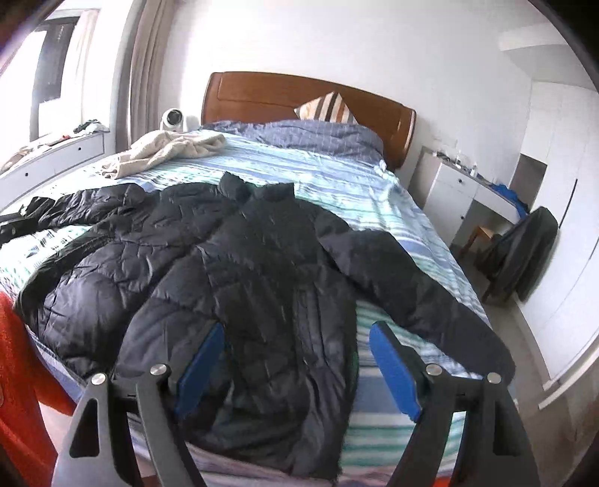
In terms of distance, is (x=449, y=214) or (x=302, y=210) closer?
(x=302, y=210)

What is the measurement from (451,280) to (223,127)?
1865mm

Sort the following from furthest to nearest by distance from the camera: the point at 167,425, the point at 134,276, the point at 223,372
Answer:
the point at 134,276 > the point at 223,372 > the point at 167,425

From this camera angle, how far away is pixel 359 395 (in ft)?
0.741

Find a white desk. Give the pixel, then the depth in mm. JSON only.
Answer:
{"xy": [461, 191], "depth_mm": 1347}

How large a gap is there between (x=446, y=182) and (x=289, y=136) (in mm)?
1169

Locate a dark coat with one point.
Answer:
(524,247)

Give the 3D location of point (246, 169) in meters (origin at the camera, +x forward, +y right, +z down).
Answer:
(0.839, -0.189, -0.352)

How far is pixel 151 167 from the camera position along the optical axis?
68.7cm

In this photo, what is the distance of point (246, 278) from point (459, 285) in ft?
1.797

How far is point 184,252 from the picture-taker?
0.312 meters

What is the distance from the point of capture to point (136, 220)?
1.274 feet

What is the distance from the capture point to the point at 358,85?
142.7 cm

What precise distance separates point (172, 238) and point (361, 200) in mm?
624

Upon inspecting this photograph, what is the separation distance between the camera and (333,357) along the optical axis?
21.6cm

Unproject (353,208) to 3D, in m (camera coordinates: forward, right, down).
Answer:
(0.689, 0.180, -0.161)

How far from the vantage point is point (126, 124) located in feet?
4.978

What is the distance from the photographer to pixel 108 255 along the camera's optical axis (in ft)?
0.859

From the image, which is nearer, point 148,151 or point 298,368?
point 298,368
